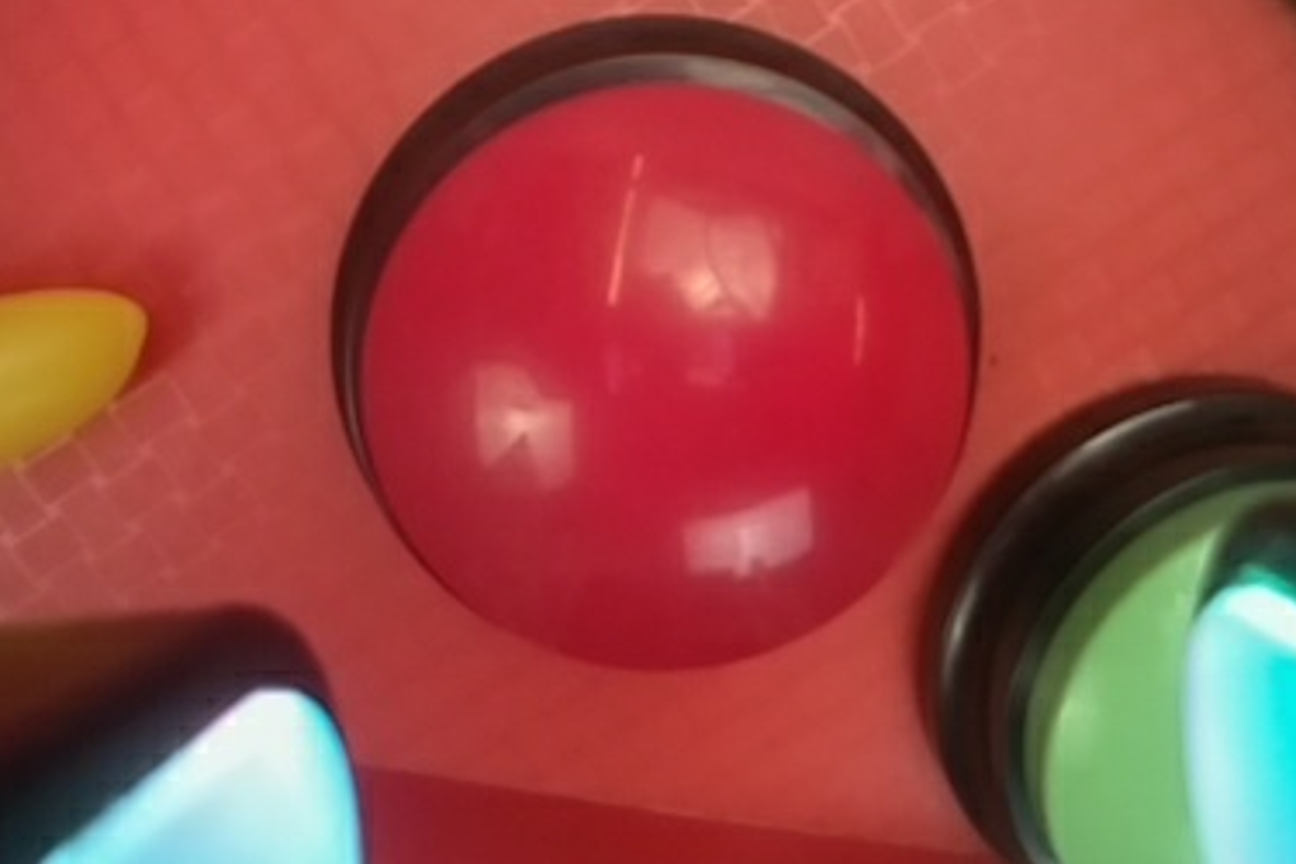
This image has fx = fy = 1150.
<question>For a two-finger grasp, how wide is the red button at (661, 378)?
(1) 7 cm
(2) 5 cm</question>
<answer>1</answer>
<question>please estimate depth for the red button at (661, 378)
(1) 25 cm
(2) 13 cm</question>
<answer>2</answer>
